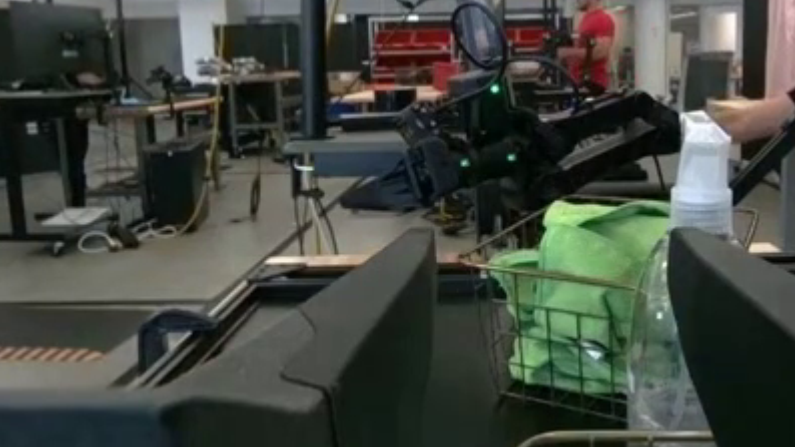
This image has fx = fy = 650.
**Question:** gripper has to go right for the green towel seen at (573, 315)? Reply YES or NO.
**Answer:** YES

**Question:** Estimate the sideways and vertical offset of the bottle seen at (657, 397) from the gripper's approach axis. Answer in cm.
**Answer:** The in-plane displacement from the gripper axis to the bottle seen at (657, 397) amounts to 7.5 centimeters to the right and 18.9 centimeters down.

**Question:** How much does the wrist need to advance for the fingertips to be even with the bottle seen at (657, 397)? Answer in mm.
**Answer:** 179 millimeters forward.

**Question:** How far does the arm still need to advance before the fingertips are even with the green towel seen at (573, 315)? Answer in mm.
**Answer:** I'd say 350 millimeters.

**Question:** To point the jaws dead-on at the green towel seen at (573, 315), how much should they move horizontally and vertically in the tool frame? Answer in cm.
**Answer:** Aligning the claw with the green towel seen at (573, 315) in the gripper frame takes 5.1 centimeters to the right and 25.7 centimeters down.

